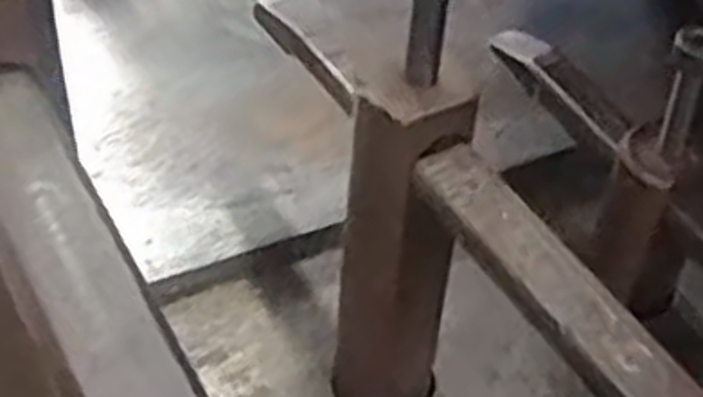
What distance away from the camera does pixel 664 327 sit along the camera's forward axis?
246mm

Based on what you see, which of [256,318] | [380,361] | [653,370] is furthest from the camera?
[256,318]

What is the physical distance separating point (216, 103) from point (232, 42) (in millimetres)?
26

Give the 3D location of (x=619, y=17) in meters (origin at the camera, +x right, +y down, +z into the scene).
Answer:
(0.078, -0.053, 0.317)

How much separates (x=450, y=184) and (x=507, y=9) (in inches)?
6.05

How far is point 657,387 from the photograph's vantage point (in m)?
0.146

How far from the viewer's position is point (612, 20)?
0.315 m

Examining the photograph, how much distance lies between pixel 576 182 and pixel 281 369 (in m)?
0.092

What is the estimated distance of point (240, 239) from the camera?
0.245 meters

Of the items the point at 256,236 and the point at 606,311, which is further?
the point at 256,236

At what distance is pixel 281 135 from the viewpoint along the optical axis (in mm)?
270

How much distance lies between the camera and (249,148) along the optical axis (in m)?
0.267

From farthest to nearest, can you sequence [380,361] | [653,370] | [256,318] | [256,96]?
[256,96] → [256,318] → [380,361] → [653,370]

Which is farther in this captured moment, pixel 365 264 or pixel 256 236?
pixel 256 236

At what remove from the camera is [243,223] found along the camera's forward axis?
0.814ft

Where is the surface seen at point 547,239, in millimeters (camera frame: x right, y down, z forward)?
(29, 6, 163)

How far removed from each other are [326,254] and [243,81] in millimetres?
58

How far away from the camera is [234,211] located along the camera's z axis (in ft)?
0.824

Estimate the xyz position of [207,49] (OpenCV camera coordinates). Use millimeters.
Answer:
(-38, -39, 295)

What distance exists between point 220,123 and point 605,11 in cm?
12.1

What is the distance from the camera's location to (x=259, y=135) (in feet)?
0.887

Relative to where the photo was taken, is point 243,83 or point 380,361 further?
point 243,83

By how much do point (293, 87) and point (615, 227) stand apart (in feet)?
0.307
